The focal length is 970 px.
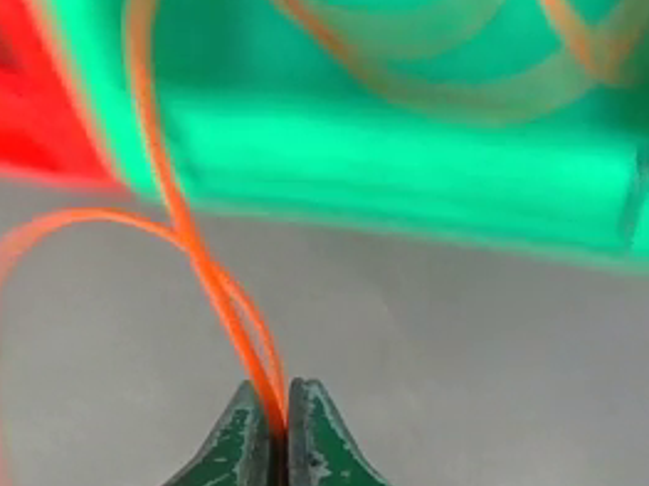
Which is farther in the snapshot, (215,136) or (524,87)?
(524,87)

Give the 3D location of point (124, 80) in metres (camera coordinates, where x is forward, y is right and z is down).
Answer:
(0.182, -0.038, -0.031)

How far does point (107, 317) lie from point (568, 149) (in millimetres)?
134

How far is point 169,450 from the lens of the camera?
255mm

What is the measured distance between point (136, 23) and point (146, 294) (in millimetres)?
92

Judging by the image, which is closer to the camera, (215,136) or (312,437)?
(312,437)

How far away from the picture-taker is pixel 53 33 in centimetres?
17.1

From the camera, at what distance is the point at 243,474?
0.335 ft

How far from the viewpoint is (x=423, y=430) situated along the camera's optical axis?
23.6 cm

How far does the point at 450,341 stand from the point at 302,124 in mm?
72

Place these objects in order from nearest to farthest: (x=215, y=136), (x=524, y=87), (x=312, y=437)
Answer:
(x=312, y=437) → (x=215, y=136) → (x=524, y=87)

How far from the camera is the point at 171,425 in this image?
0.834 feet

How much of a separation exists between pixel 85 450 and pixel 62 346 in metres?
0.029

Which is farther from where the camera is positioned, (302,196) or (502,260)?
(502,260)

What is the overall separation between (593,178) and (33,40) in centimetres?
10.5

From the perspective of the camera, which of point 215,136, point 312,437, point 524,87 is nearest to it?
point 312,437

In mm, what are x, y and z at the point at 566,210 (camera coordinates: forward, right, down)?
(183, 45, -6)

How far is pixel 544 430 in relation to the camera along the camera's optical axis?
0.229 meters

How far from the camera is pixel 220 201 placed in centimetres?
20.7

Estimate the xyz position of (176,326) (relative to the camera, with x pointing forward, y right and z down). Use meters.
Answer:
(0.252, -0.039, 0.022)

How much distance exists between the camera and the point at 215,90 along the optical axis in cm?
19.8

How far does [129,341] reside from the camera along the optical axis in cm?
25.6

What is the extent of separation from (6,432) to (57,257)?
5.3 cm
